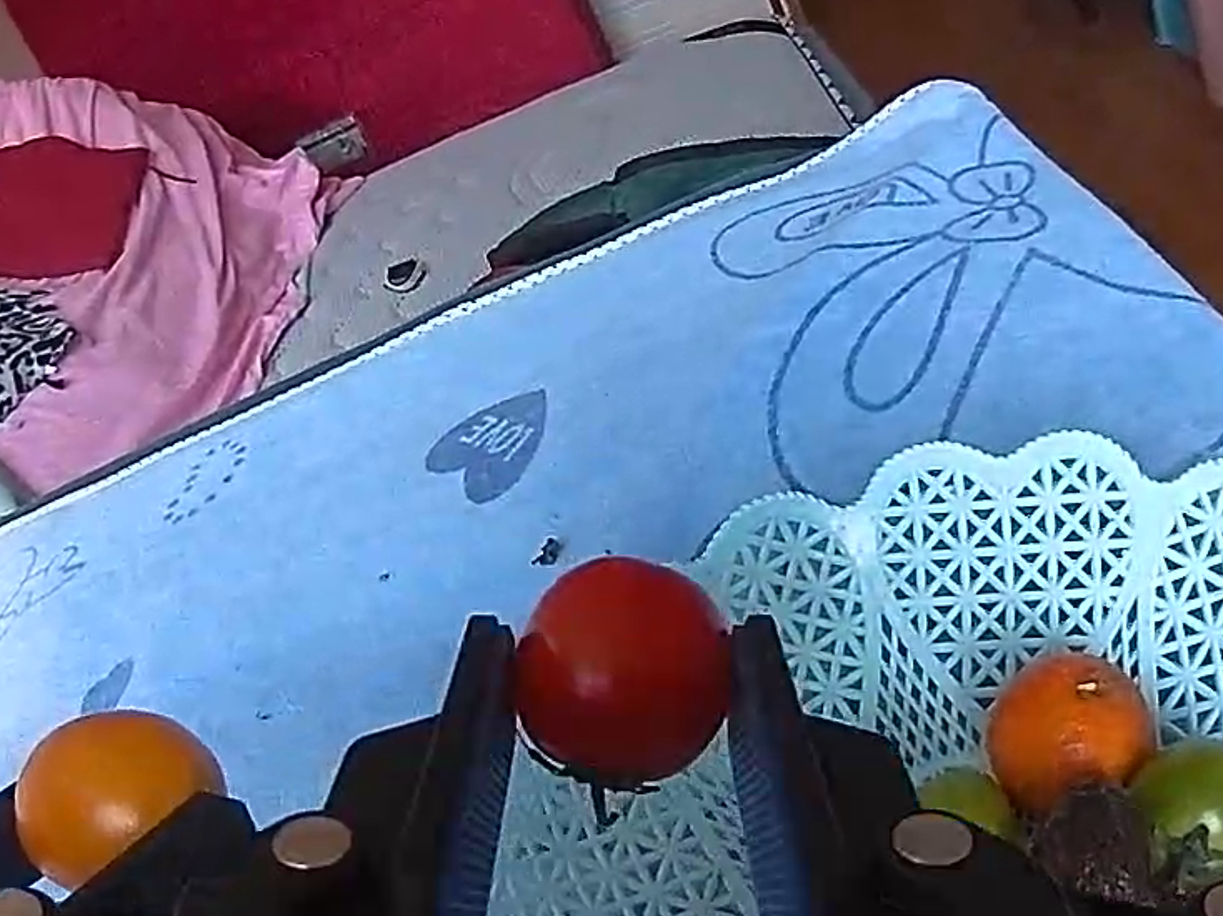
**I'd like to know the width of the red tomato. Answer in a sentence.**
The span of the red tomato from edge to edge is 29 mm.

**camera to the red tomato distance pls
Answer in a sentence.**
Measured from the camera, the red tomato is 114 mm away.

